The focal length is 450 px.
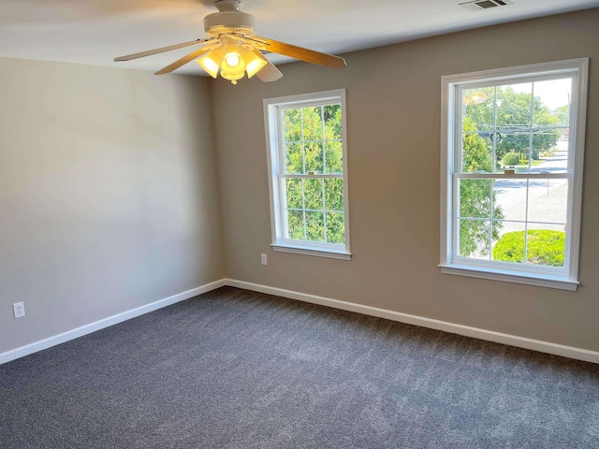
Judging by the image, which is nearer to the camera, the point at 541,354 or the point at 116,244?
the point at 541,354

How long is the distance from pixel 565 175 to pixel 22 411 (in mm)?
3835

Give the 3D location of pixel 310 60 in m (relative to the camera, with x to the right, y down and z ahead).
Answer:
(0.05, -0.84, 2.31)

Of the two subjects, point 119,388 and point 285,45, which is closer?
point 285,45

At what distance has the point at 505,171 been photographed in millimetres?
3307

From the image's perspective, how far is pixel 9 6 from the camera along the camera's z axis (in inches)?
85.2

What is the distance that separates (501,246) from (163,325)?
2923 millimetres

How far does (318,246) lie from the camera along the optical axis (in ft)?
14.6

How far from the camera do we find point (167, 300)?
456 centimetres

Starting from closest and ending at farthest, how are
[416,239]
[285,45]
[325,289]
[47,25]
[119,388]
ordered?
[285,45], [47,25], [119,388], [416,239], [325,289]

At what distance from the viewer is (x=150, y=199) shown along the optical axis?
172 inches

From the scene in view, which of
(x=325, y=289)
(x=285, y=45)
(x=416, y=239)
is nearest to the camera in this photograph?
(x=285, y=45)

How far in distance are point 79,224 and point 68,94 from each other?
1089 millimetres

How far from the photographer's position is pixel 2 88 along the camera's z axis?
336 centimetres

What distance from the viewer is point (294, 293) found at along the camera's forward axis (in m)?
4.61

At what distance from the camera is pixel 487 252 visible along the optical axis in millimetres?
3512

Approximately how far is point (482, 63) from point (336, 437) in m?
2.66

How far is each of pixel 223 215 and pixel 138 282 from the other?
3.88ft

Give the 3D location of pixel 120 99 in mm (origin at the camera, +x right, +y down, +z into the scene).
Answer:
(-1613, -1125, 4066)

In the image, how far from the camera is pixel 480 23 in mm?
3049

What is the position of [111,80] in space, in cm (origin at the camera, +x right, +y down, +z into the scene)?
(-165, -127, 398)

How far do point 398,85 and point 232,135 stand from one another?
1887mm

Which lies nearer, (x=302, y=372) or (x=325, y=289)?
(x=302, y=372)
